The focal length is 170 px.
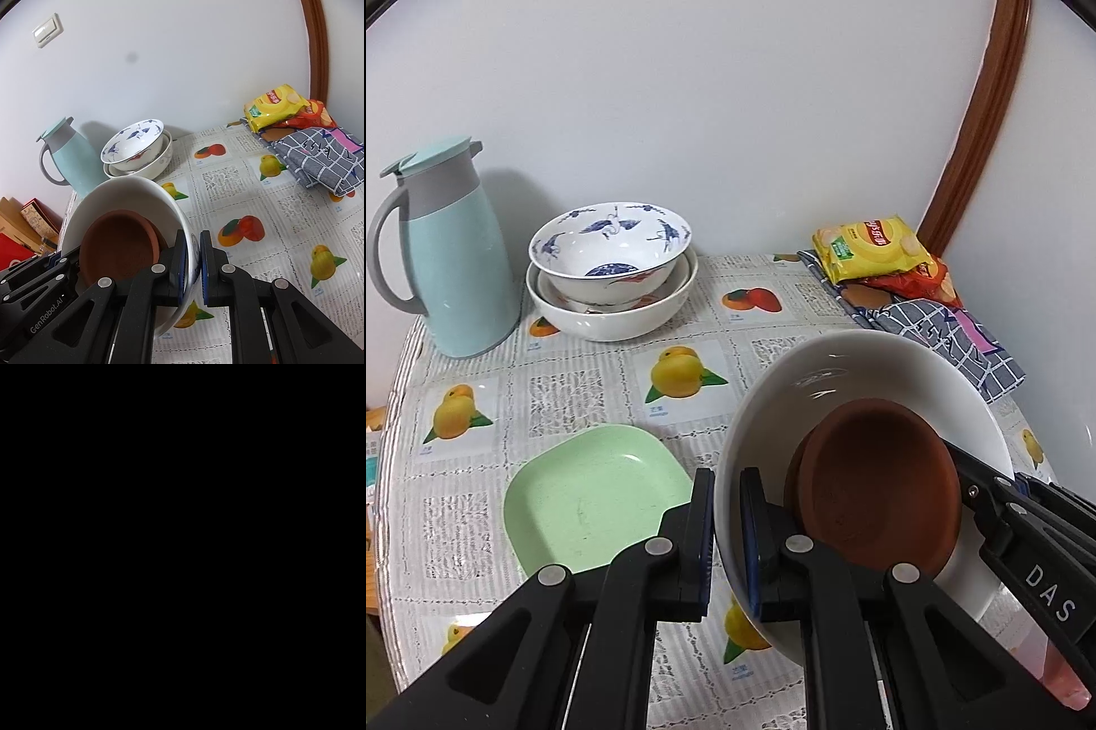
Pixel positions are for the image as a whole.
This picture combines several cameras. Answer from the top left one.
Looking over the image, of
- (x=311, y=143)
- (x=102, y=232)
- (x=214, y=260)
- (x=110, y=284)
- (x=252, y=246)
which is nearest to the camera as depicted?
(x=110, y=284)

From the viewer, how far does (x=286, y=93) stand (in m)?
0.36

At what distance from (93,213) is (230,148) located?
1.242 ft

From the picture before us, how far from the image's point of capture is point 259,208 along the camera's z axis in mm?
299

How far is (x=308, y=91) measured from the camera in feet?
1.55

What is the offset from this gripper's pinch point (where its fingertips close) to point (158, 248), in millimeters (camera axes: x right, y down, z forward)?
(-24, -3, -26)

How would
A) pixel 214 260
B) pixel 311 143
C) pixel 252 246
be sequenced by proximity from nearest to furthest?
pixel 214 260 < pixel 252 246 < pixel 311 143

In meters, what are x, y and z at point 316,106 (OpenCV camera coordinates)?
(0.384, -0.229, 0.354)

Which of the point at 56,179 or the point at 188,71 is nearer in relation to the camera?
the point at 188,71

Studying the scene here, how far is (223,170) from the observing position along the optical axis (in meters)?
0.38

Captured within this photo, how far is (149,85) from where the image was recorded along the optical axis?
42.7 cm

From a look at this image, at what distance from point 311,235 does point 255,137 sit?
1.009 ft

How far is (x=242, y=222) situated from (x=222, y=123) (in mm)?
362

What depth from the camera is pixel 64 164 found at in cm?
37.8

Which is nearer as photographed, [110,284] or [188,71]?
[110,284]

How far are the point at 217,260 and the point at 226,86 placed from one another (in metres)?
0.51

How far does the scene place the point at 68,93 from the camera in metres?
0.38

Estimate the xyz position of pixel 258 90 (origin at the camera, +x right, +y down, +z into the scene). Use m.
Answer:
(0.245, -0.307, 0.469)

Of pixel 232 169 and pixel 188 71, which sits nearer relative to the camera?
pixel 232 169

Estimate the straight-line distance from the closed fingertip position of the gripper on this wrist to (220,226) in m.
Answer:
0.18

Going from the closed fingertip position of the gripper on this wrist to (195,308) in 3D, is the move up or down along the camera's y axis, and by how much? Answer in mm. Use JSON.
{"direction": "down", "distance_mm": 151}

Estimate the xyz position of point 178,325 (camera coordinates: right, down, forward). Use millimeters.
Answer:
(-10, 220, 198)

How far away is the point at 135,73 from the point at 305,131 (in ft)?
1.54

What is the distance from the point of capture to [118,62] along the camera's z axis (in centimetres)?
36.1

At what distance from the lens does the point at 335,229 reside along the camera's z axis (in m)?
0.21

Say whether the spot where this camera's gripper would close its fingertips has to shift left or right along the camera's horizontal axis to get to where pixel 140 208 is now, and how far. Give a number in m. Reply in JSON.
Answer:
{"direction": "left", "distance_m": 0.043}

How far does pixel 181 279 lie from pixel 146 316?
1.12 inches
